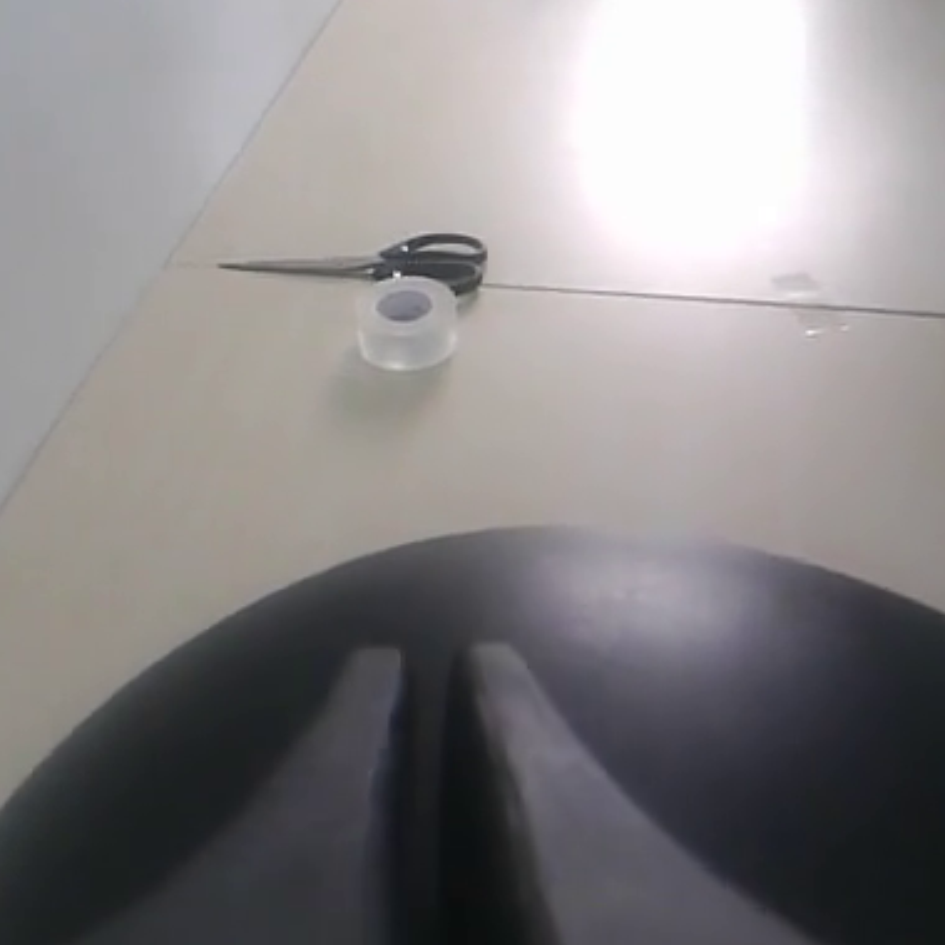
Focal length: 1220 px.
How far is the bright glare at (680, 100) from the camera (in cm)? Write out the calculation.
Physical span: about 19.5 cm
Edge pixels: (575, 100), (802, 100)
Span in pixels = 802 - 575 = 227 px
Distance from the camera = focal length * physical span / span in pixels = 1220 * 19.5 / 227 = 104.8 cm
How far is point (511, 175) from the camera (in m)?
1.02
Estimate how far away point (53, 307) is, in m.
0.80
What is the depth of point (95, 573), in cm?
72.8
